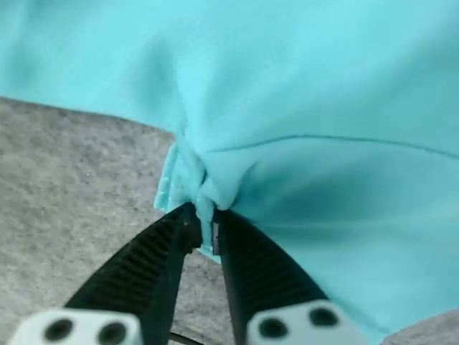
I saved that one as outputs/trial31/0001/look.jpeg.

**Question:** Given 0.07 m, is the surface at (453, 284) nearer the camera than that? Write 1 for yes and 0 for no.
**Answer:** 0

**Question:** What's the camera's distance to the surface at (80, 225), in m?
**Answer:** 0.135 m.

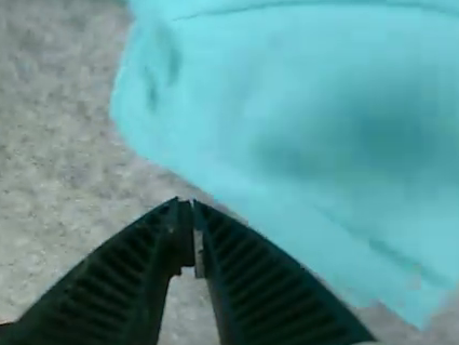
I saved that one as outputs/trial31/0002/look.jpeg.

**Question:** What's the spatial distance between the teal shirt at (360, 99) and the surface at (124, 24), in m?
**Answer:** 0.068 m.

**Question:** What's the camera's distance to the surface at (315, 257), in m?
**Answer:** 0.171 m.

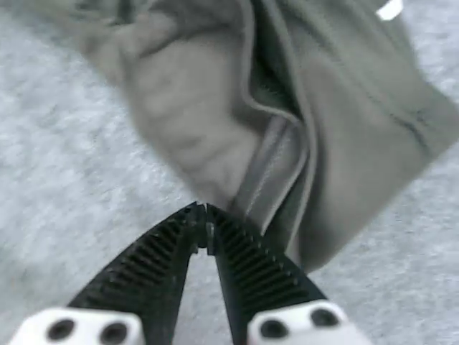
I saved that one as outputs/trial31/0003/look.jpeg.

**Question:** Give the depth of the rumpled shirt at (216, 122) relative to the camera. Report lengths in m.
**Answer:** 0.150 m.

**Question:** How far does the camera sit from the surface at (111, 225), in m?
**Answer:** 0.181 m.

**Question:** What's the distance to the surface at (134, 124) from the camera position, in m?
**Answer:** 0.154 m.

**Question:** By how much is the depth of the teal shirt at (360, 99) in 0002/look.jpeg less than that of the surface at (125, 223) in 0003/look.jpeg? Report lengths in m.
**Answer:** 0.047 m.

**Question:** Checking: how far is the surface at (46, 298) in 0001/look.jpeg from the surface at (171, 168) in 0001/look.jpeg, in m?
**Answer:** 0.113 m.

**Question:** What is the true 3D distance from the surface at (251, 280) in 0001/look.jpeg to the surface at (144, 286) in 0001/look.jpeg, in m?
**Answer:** 0.029 m.

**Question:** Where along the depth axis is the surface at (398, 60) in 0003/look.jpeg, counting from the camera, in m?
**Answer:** 0.137 m.

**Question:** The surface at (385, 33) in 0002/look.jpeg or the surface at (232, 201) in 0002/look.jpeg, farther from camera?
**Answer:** The surface at (232, 201) in 0002/look.jpeg.

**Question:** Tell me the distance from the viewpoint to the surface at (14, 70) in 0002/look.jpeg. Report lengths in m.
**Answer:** 0.144 m.

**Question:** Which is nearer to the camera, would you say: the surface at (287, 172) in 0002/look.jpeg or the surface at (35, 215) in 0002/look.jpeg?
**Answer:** The surface at (287, 172) in 0002/look.jpeg.

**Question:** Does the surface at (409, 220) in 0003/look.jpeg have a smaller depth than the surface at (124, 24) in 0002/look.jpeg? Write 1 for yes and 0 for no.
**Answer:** 0

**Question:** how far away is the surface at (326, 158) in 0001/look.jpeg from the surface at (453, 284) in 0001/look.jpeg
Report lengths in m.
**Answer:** 0.084 m.

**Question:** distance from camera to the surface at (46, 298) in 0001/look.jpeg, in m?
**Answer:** 0.168 m.

